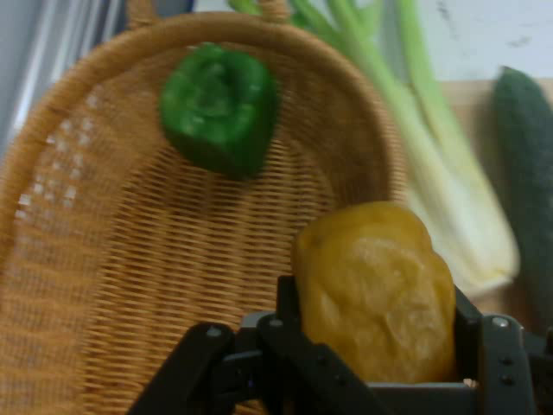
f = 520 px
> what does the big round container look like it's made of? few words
woven wicker
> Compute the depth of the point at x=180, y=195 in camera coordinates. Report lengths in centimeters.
40.4 cm.
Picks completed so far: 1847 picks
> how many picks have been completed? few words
1847 picks
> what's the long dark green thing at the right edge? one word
cucumber
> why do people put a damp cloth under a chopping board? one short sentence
It stops the board from sliding around while cutting.
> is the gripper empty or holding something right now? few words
holding something
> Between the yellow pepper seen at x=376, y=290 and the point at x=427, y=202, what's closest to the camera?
The yellow pepper seen at x=376, y=290 is closer to the camera.
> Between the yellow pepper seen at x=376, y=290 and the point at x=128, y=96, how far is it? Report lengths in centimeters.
That's roughly 32.1 cm.
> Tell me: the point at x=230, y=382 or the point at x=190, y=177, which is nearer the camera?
The point at x=230, y=382, I think.
